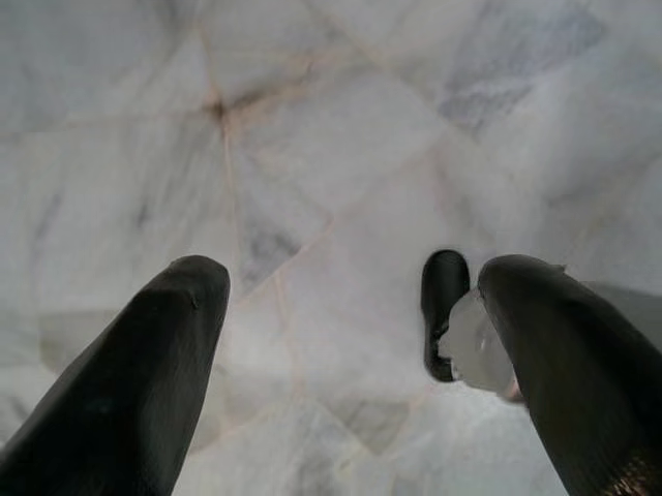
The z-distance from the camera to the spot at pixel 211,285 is 89 millimetres.
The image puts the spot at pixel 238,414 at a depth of 650 millimetres.
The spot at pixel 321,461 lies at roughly 638 millimetres from the camera.
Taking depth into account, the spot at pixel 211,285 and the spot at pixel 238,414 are 626 millimetres apart.
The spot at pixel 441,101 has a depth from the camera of 613 millimetres.
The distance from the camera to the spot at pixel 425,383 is 624 millimetres.
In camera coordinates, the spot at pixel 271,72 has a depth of 639 millimetres.
